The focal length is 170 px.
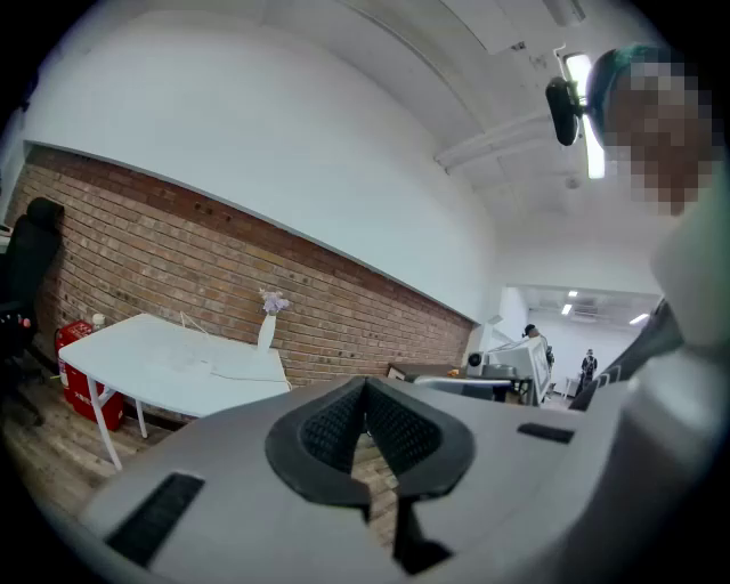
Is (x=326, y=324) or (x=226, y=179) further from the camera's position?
(x=326, y=324)

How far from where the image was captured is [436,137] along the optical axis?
4.918ft

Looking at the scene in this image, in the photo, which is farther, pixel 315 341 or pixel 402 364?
pixel 402 364

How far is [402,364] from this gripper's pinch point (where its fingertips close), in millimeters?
1610

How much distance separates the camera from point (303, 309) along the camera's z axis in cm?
104.4

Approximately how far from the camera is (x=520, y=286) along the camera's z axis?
6.992 feet

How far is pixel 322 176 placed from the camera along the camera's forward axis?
0.892 m

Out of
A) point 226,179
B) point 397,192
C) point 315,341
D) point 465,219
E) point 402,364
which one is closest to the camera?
point 226,179

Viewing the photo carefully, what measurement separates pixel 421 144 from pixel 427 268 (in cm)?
127.0

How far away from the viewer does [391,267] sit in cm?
122.4

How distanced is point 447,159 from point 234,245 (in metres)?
2.058

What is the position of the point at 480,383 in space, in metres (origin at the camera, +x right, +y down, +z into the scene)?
(0.101, 0.081, 0.124)

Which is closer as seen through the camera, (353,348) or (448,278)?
(353,348)

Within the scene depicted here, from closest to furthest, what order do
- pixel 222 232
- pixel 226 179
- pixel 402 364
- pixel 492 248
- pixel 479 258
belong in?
pixel 226 179, pixel 222 232, pixel 402 364, pixel 479 258, pixel 492 248

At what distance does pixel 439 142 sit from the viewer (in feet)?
5.031

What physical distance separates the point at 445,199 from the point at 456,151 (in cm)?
51.7

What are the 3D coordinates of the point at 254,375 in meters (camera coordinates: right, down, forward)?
(-0.453, 0.347, 0.597)

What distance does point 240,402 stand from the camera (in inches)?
16.38

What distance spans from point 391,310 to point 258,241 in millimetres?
1110

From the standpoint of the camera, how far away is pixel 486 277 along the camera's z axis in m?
2.276

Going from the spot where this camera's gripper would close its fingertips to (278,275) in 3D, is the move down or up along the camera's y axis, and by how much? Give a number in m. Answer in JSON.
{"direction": "up", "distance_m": 0.149}

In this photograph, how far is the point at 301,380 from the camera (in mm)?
1050

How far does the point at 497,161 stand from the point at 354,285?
221.9cm

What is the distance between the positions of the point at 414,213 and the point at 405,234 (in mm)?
226

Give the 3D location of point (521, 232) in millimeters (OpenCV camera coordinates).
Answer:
(2665, -1015, 2250)

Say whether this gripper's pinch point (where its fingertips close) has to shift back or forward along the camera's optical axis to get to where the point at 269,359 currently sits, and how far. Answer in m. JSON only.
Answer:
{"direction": "forward", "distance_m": 0.678}

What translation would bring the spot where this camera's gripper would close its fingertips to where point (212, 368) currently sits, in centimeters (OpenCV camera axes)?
(-58.5, 24.0, 38.3)
